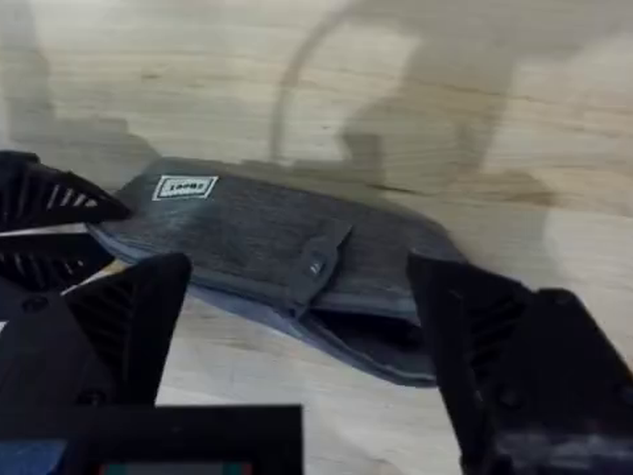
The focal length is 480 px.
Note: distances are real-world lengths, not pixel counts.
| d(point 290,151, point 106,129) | 0.13 metres |
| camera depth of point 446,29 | 0.28 metres |
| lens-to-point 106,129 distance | 0.33 metres |
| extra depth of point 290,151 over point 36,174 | 0.07 metres |
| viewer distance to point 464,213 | 0.31 metres |
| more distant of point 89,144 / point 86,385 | point 89,144 |
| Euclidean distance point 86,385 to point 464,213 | 0.25 metres |
